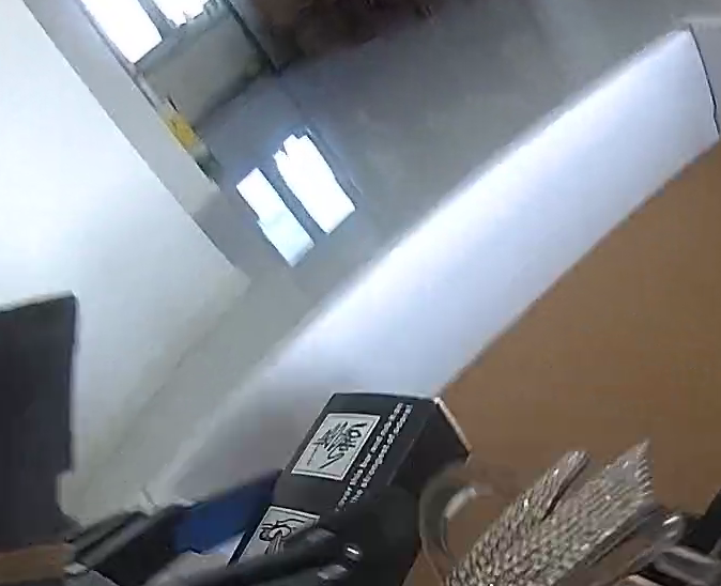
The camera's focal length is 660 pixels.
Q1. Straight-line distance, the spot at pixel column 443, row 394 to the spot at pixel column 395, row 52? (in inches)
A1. 147.1in

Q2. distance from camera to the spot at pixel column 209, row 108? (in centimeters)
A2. 510.5cm

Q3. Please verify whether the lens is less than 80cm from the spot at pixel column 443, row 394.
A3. yes

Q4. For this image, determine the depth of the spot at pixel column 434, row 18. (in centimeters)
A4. 402.5cm

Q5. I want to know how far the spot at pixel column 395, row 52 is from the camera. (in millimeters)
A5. 3808mm

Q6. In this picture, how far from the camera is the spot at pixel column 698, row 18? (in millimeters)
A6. 399mm

